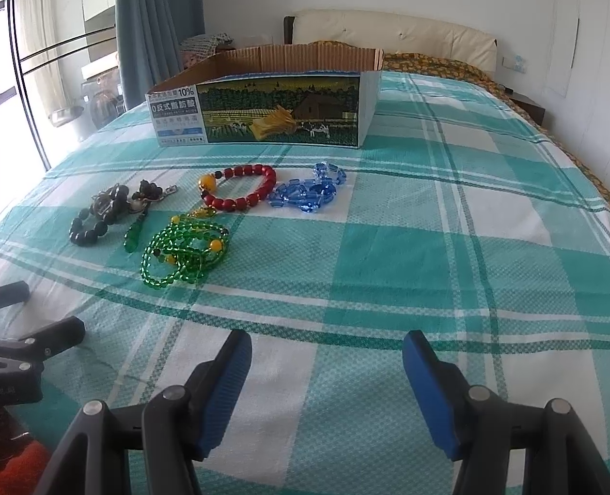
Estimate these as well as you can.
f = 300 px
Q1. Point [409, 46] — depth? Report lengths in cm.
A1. 180.9 centimeters

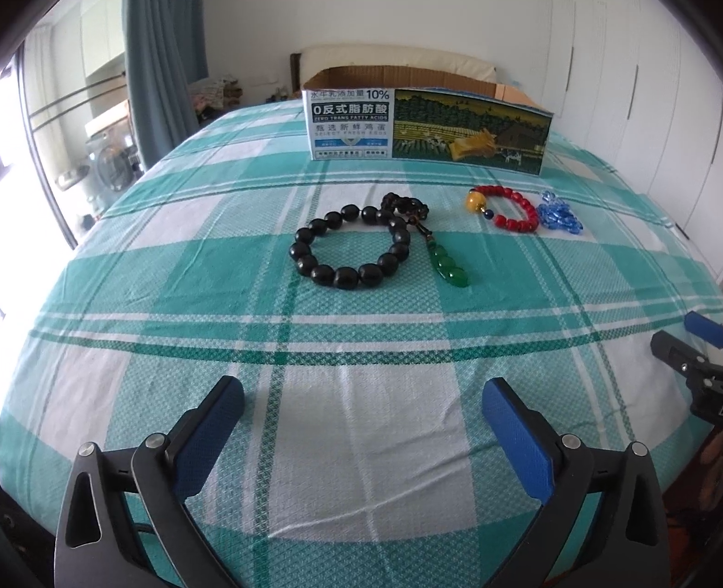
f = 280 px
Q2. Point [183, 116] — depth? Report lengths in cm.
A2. 128.8 centimeters

